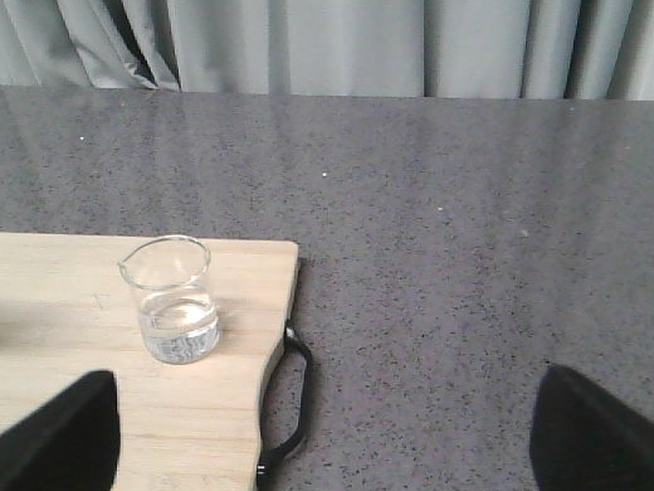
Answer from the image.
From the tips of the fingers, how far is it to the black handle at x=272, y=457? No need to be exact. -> ~21cm
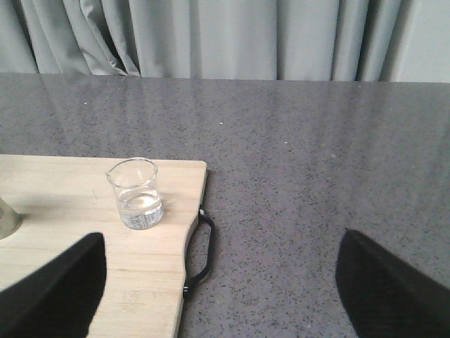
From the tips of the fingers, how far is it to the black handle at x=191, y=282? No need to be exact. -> ~21cm
